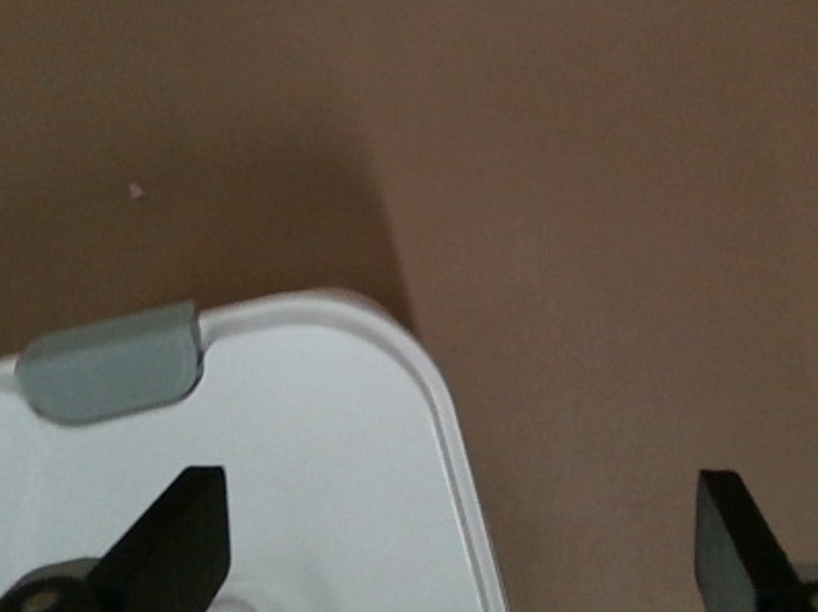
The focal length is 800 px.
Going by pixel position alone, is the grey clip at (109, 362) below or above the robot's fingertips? above
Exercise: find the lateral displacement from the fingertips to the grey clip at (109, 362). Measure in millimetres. left: 135
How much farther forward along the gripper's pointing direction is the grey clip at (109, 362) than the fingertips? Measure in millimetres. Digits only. 122
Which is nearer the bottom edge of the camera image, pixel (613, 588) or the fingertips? pixel (613, 588)
